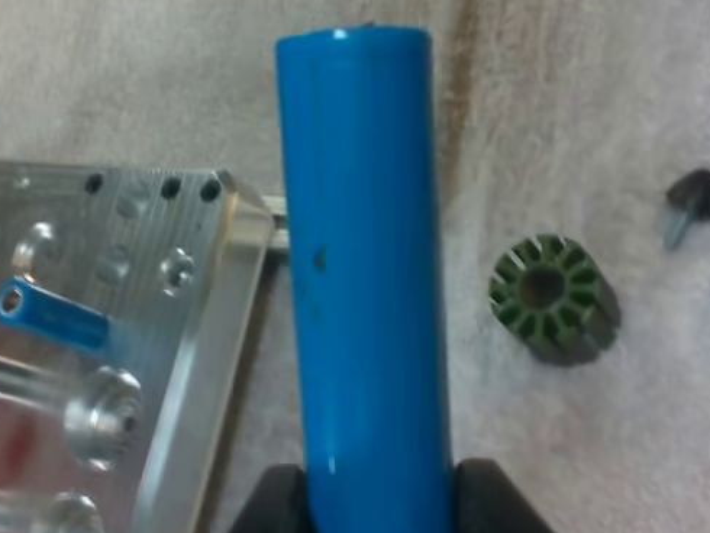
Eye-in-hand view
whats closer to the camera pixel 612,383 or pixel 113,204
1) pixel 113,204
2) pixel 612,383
2)
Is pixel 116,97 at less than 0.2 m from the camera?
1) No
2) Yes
1)
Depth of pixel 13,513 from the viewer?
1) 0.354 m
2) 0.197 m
1)
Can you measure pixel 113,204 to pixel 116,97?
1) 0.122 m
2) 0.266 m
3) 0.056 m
1)
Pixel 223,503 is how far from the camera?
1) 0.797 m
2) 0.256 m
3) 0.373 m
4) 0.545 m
3)
